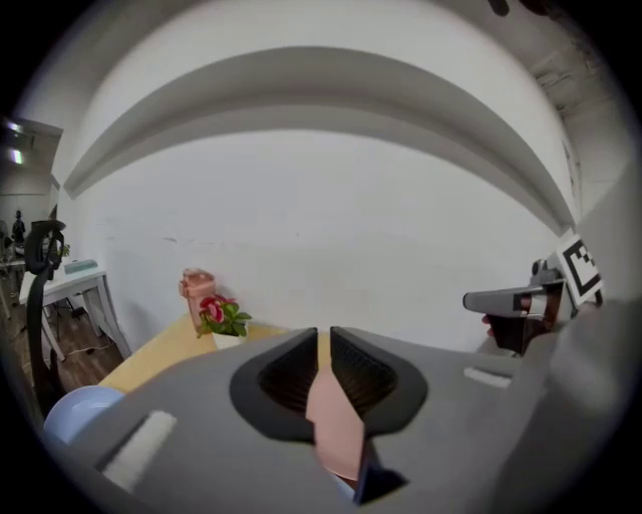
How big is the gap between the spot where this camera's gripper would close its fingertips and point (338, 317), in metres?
0.343

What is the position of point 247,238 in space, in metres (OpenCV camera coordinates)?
(-0.210, -0.046, 0.389)

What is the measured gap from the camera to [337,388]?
25.3 centimetres

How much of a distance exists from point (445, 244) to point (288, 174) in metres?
0.513

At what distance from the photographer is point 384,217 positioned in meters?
0.386

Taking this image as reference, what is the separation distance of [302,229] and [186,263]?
1.341ft

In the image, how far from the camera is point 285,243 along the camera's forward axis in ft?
1.287

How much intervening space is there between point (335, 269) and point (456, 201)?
454mm

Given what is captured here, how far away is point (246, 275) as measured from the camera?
40.3 centimetres

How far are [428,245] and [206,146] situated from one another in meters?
0.762

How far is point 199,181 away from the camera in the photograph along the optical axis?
361 millimetres

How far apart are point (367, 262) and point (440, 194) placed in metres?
0.318

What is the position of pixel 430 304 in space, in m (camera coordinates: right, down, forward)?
(0.357, 0.166, 0.427)

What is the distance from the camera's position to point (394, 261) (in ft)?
1.323

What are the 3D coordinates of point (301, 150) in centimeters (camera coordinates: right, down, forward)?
(-6.0, -28.4, 35.7)

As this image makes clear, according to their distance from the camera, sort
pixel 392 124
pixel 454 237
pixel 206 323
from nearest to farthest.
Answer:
1. pixel 206 323
2. pixel 392 124
3. pixel 454 237

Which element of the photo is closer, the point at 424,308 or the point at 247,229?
the point at 247,229

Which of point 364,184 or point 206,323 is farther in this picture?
point 364,184

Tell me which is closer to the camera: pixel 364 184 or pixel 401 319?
pixel 364 184

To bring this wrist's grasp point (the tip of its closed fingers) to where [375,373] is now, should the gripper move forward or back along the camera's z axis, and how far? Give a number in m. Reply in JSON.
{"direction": "back", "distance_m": 0.049}

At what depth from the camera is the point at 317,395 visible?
9.18 inches

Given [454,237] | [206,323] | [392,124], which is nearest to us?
[206,323]

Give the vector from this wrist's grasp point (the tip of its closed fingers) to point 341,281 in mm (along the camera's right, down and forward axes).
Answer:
(42, 20, 299)

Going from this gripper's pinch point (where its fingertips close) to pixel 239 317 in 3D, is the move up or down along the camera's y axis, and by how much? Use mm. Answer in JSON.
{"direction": "down", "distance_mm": 86}

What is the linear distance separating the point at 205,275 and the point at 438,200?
69.3cm

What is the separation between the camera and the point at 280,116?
1.115ft

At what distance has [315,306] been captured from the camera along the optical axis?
41.8 centimetres
